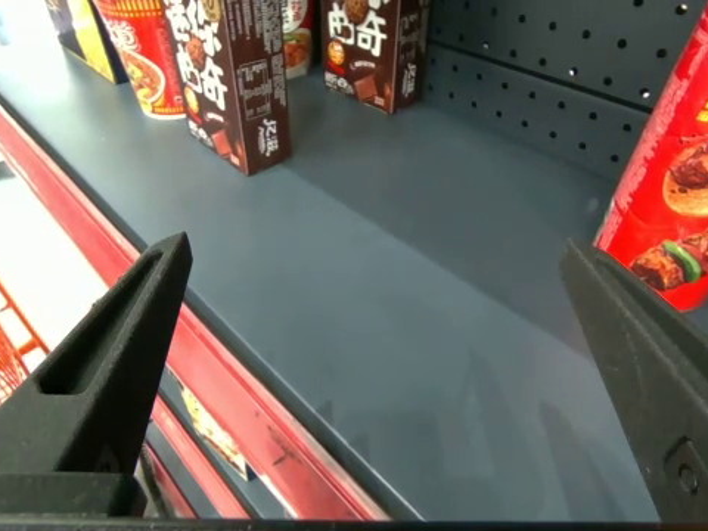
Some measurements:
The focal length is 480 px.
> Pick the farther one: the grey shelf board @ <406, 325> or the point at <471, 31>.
point at <471, 31>
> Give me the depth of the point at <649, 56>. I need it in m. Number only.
0.323
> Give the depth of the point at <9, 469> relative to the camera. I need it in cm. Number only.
6.3
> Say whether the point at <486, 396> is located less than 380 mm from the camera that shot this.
Yes.
